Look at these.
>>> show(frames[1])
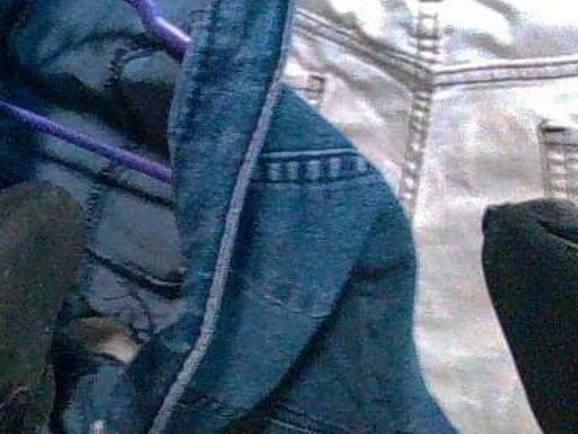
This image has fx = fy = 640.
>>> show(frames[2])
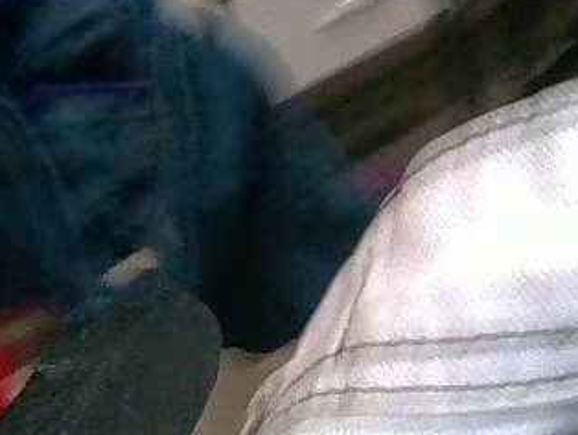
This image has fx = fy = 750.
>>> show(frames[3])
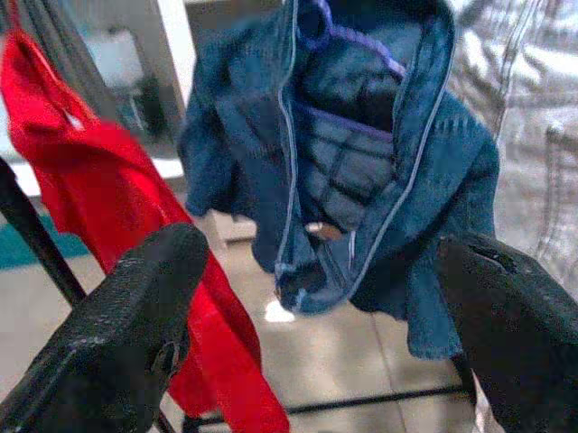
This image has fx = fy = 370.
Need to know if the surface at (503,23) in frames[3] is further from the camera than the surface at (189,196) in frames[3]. no
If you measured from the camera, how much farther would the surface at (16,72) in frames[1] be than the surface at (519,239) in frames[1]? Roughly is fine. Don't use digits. six inches
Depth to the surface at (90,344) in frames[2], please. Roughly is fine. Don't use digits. three inches
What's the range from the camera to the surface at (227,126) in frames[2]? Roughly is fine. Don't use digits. eighteen inches
